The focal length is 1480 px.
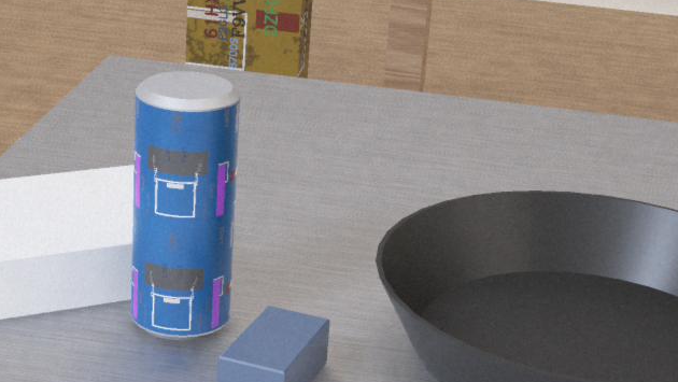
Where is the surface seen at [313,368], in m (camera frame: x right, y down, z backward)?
(-0.013, 0.090, -0.746)

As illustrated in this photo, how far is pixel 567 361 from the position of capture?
0.782 m

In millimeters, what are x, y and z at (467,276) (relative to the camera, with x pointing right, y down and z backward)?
(75, 50, -865)

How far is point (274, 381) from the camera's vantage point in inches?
27.76

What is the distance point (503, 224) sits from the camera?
2.896 ft

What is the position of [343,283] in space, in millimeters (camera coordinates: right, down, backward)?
(3, 54, -859)

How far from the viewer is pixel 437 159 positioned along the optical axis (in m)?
1.060

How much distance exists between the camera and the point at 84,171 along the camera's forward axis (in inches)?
35.26

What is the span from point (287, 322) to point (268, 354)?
36 millimetres

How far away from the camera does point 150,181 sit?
748 millimetres

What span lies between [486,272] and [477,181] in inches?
6.42

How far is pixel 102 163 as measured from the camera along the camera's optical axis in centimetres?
100.7

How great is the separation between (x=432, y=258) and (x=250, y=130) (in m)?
0.281

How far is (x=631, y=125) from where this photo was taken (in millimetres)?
1162

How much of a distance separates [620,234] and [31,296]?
0.348 m

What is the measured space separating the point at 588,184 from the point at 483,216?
0.182 m

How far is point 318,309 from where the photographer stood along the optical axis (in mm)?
826
